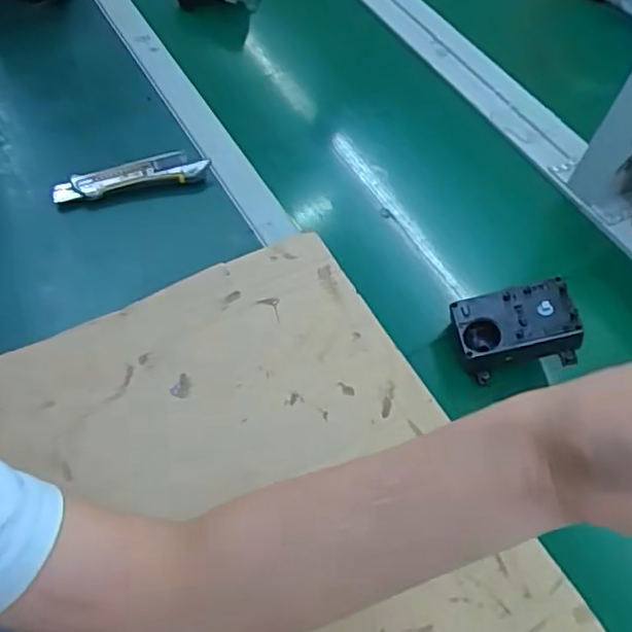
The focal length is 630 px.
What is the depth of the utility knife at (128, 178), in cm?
64.1
